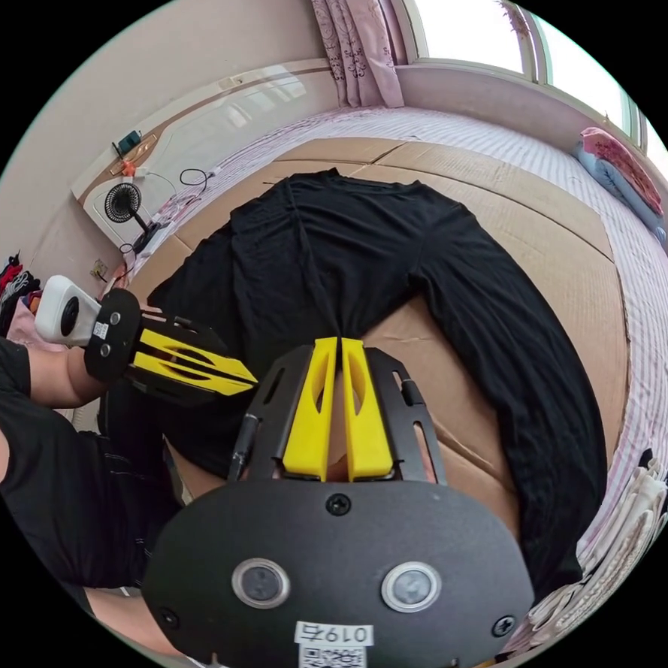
the spot at [222, 190] depth (from camera) (m) ... 0.747
the spot at [476, 237] camera depth (m) ... 0.283
distance camera to the spot at [524, 298] (m) ... 0.214
the spot at [524, 406] distance from lens (m) ... 0.161
the spot at [506, 441] z distance from camera (m) ... 0.151
the spot at [465, 237] distance to camera (m) ... 0.287
